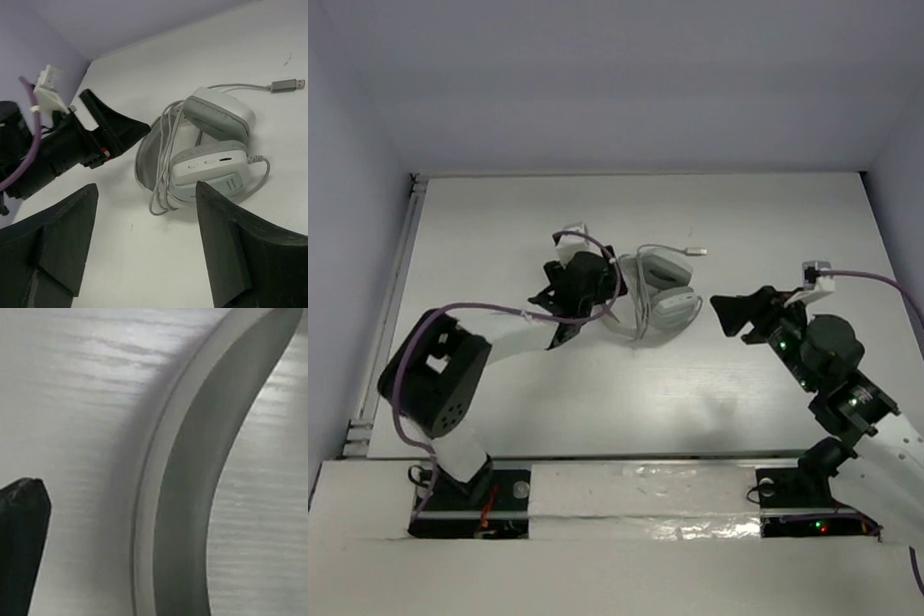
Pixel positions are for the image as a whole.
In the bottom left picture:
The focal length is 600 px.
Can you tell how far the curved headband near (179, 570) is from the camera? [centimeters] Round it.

The curved headband near (179, 570) sits about 19 centimeters away.

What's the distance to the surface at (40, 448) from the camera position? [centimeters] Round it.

The surface at (40, 448) sits about 19 centimeters away.

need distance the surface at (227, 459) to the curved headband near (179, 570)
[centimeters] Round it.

I'd say 4 centimeters.

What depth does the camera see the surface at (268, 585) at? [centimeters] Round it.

Close to 20 centimeters.

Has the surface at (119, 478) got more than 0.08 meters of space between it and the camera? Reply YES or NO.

YES

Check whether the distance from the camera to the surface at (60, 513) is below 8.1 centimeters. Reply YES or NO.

NO

